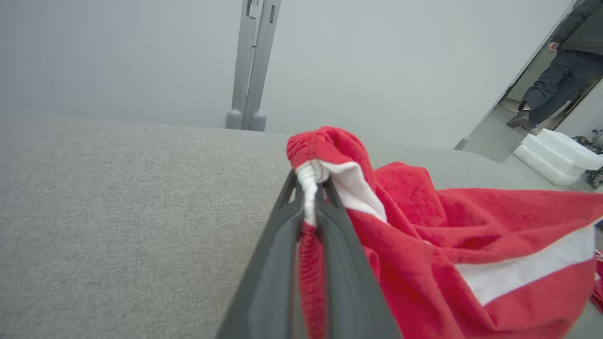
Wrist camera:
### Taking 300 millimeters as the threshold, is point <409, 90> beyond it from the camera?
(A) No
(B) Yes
B

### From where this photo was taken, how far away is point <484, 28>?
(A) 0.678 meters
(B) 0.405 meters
A

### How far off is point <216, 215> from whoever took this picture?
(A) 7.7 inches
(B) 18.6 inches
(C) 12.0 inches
A

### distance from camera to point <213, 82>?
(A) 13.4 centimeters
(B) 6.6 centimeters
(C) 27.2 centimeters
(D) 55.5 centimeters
D

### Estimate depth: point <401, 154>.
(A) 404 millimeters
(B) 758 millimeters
A

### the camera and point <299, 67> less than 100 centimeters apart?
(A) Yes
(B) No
A

